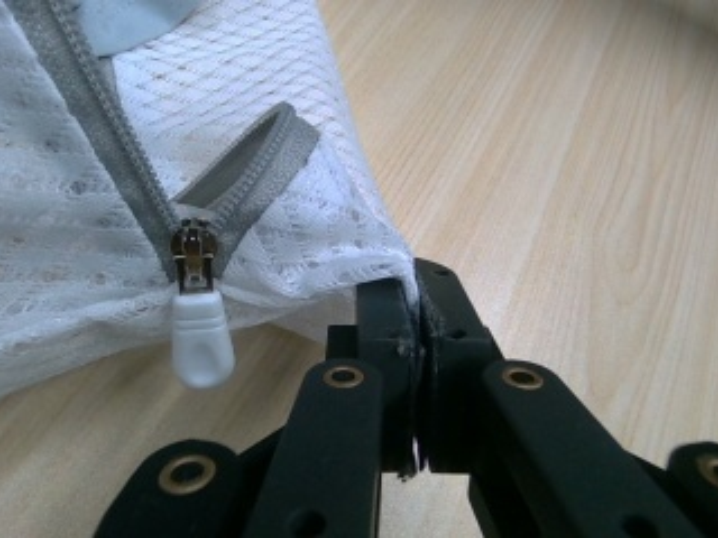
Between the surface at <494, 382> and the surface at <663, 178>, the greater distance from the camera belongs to the surface at <663, 178>.
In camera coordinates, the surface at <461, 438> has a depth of 3.0 inches.
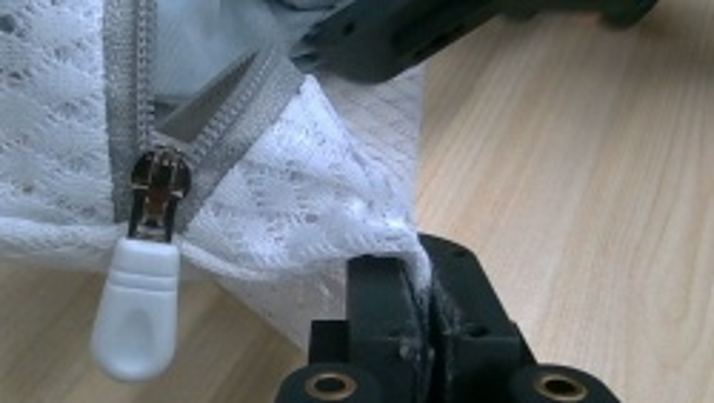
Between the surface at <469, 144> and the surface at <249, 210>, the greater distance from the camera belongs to the surface at <469, 144>.
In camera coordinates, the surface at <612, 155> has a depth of 7.6 inches.
